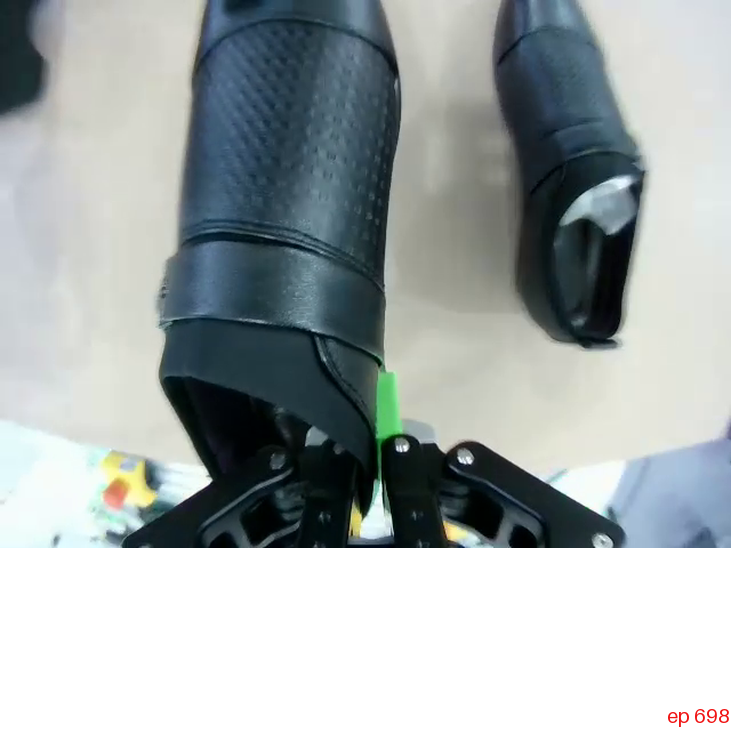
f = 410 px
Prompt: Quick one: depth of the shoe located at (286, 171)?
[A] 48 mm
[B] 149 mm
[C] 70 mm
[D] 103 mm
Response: D

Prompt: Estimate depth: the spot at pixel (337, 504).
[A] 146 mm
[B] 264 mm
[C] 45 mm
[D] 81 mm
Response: D

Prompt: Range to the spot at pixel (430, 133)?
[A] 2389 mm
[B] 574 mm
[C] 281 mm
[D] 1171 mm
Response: C

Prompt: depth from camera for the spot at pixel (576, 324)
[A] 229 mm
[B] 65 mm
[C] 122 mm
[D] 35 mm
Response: A

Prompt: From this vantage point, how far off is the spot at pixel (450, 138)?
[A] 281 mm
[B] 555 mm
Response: A

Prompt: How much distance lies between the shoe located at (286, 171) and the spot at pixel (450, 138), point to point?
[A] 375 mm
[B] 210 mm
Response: B

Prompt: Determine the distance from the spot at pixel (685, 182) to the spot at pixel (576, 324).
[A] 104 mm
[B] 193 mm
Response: B

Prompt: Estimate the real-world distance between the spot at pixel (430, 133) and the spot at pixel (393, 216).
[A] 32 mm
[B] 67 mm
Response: B

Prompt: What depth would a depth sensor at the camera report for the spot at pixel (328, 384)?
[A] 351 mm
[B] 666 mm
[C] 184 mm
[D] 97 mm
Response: D

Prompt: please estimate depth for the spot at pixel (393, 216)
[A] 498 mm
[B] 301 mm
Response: B

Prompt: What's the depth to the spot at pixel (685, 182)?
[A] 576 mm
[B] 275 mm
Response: B

